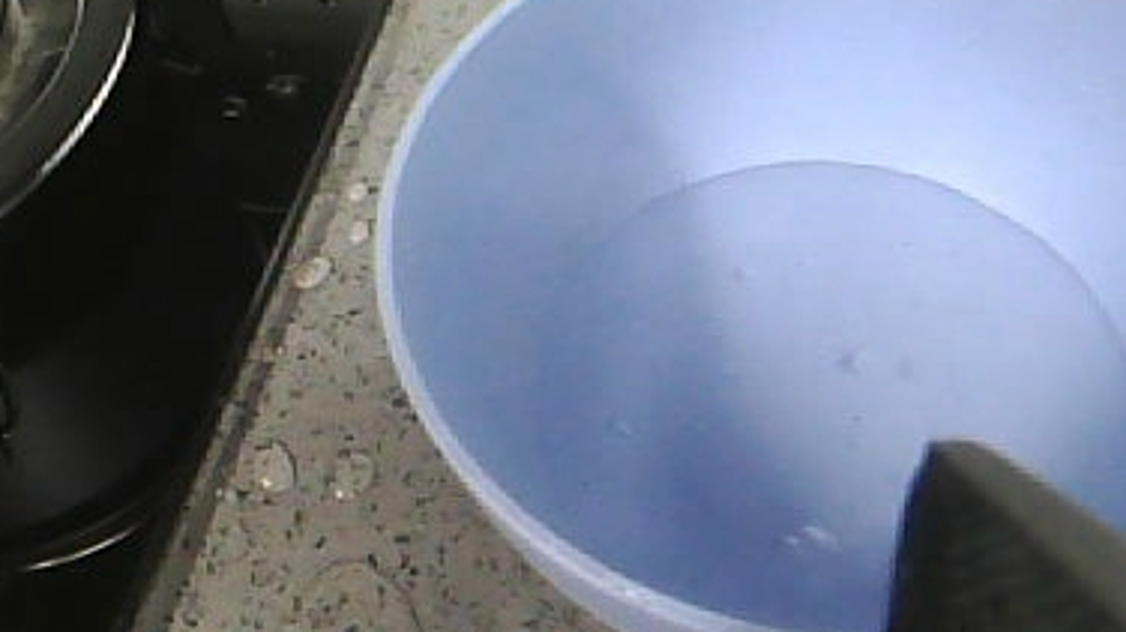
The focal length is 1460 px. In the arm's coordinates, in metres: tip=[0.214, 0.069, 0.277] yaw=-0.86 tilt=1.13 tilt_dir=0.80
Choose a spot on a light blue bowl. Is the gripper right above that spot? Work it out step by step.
Light blue bowl: pixel (813, 187)
Where the gripper would land: below the picture
Offset right in the picture ≈ 0.060 m
Offset up in the picture ≈ 0.146 m
Picture right, in the arm's axes = (cos(yaw), sin(yaw)) = (cos(-0.86), sin(-0.86)) = (0.652, -0.758)
Picture up, in the arm's axes = (-sin(yaw), cos(yaw)) = (0.758, 0.652)
Move = offset right × picture right + offset up × picture up = 0.060 × (0.652, -0.758) + 0.146 × (0.758, 0.652) = (0.150, 0.050) m
Goal = tip + move = (0.214, 0.069) + (0.150, 0.050) = (0.364, 0.119) m
Length of the move = √(0.150² + 0.050²) = 0.158 m
Lined up (within 0.02 m)? 0.158 ≥ 0.02, so no
